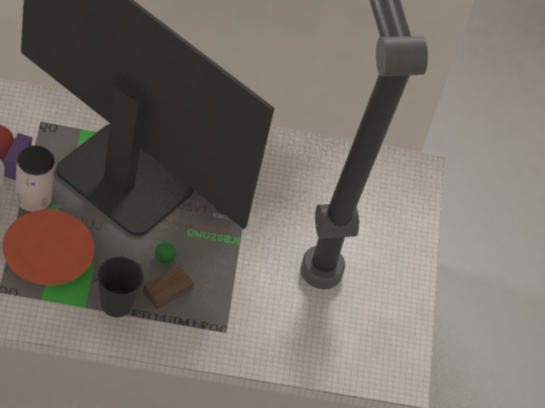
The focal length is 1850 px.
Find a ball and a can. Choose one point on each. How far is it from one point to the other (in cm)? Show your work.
Ball: at (165, 252), depth ≈ 330.2 cm
Can: at (34, 178), depth ≈ 326.6 cm
Difference in the image plane ≈ 26.6 cm
Depth difference = 330.2 - 326.6 = 3.6 cm
Distance = sqrt(difference in the image plane^2 + depth difference^2) = sqrt(26.6^2 + 3.6^2) = 26.8 cm
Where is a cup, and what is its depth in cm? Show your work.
Location: (118, 285)
Edges: (118, 256), (125, 315)
Span in pixels = sqrt((125 - 118)^2 + (315 - 256)^2) = 59 px
Physical span ≈ 10.7 cm
Distance from the camera = focal length * physical span / span in pixels = 1850 * 10.7 / 59 = 335.5 cm
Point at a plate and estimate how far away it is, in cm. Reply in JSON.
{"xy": [48, 247], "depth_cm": 331.1}
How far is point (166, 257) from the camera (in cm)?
330.4
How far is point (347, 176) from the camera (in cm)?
307.6
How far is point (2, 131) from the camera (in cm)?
337.7
